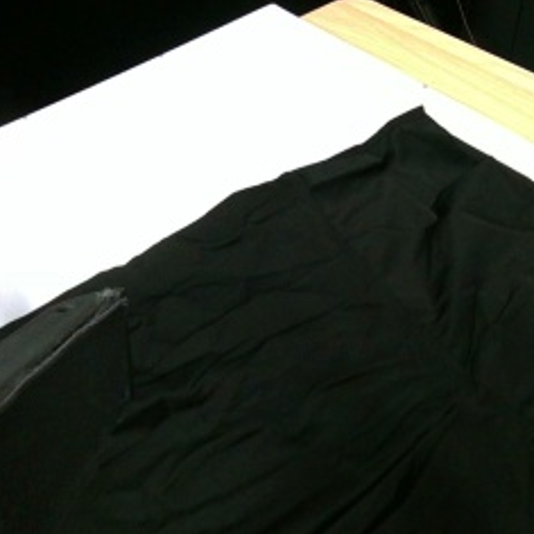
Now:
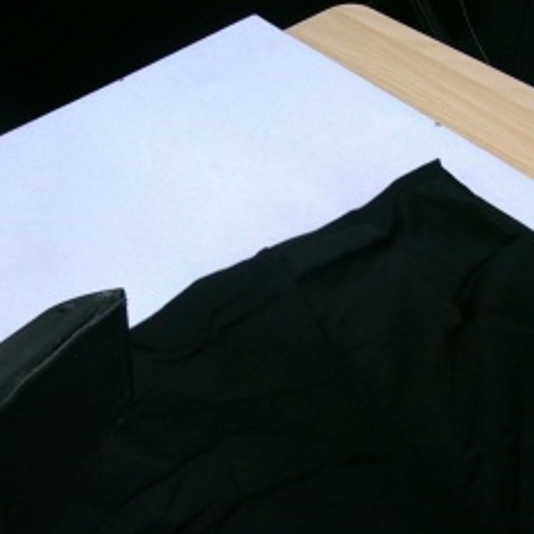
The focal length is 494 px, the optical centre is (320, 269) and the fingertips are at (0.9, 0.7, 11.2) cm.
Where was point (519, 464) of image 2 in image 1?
[475, 307]
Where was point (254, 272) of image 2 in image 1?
[278, 186]
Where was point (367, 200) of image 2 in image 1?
[366, 138]
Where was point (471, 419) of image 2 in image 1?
[442, 281]
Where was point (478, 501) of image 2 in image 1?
[444, 330]
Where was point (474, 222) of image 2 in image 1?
[449, 152]
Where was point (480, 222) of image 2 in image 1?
[454, 152]
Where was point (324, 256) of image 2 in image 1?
[333, 174]
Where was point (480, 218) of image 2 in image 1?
[454, 149]
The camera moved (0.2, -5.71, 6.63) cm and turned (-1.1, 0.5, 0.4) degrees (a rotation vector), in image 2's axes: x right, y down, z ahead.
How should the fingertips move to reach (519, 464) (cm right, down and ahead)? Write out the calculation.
Same point in image 1: (475, 307)
Lens distortion: small
With the camera's turn undone = (475, 307) rotated by (1.1, -0.5, -0.4) degrees = (470, 296)
Shift in y = 296 − 464 = -168 px
Pixels from centre = 296 − 269 = 27 px
Depth = (focal length × move down − pixels from centre × move ahead) / shift = (494 × (-5.71) − 27 × 6.63) / (-168) = (-2820.74 − 179.01) / (-168) = -2999.75 / (-168) = 17.9 cm
Right of the camera ≈ 7.3 cm
Down from the camera ≈ 7.2 cm
From the fingertips = (right, down, depth) − fingertips = (7.3, 7.2, 17.9) − (0.9, 0.7, 11.2) = (6.4, 6.5, 6.7) cm
Between the fingers? no
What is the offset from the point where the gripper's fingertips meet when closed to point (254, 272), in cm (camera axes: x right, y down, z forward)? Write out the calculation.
Same point in image 1: (278, 186)
Lens distortion: small
With the camera's turn undone = (278, 186) rotated by (1.1, -0.5, -0.4) degrees = (273, 176)
Shift in y = 176 − 272 = -96 px
Pixels from centre = 176 − 269 = -93 px
Depth = (focal length × move down − pixels from centre × move ahead) / shift = (494 × (-5.71) − (-93) × 6.63) / (-96) = (-2820.74 − (-616.59)) / (-96) = -2204.15 / (-96) = 23.0 cm
Right of the camera = (x − centre x) × depth / focal length = (254 − 320) × 23.0 / 494 = -3.1 cm
Down from the camera = (y − centre y) × depth / focal length = (272 − 269) × 23.0 / 494 = 0.1 cm
From the fingertips = (right, down, depth) − fingertips = (-3.1, 0.1, 23.0) − (0.9, 0.7, 11.2) = (-4.0, -0.6, 11.8) cm
Between the fingers? no
